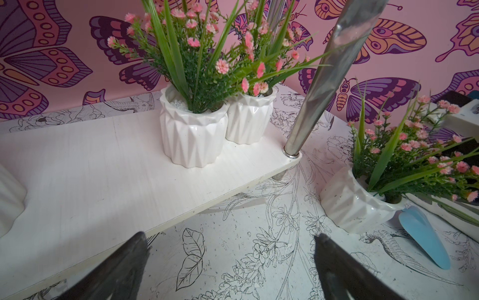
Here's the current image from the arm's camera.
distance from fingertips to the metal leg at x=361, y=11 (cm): 23.0
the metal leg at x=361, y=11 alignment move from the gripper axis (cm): 13.0 right; 12.4 up
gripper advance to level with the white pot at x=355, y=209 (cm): 12.2
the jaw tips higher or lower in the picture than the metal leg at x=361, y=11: lower
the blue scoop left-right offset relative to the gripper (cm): 31.6 right
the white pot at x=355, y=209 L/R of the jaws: right
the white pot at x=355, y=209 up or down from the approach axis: down
